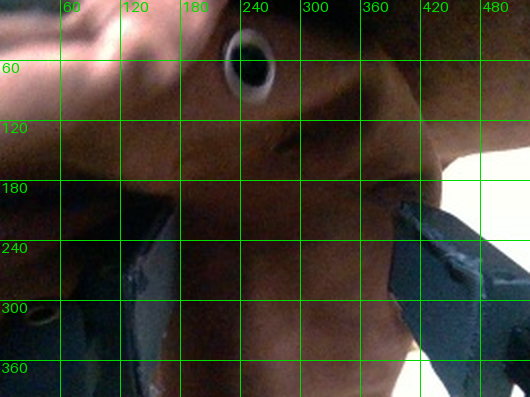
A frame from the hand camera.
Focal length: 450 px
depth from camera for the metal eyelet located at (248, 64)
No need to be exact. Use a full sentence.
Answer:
Along the camera's viewing axis, the metal eyelet located at (248, 64) is 0.09 meters out.
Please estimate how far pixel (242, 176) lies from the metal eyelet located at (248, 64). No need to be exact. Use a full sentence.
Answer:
The segment joining pixel (242, 176) and the metal eyelet located at (248, 64) has a length of 0.03 meters.
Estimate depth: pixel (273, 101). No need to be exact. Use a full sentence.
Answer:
The distance between the lens and pixel (273, 101) is 0.09 meters.
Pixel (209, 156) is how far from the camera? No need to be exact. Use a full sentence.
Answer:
The range from the camera to pixel (209, 156) is 0.10 meters.
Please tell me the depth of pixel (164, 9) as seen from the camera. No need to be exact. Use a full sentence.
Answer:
Relative to the camera, pixel (164, 9) sits at a depth of 0.09 meters.
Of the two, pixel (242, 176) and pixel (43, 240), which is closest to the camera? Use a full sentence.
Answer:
Checking pixel (242, 176) against pixel (43, 240), the one with less depth is pixel (43, 240).
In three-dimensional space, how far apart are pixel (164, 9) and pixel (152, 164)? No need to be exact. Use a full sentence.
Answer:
A straight line from pixel (164, 9) to pixel (152, 164) would be 0.03 meters long.
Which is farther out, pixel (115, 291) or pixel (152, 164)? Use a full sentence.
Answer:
Of pixel (115, 291) and pixel (152, 164), the more distant from the viewpoint is pixel (152, 164).
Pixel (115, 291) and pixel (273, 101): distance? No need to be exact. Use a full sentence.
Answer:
A straight line from pixel (115, 291) to pixel (273, 101) would be 0.05 meters long.
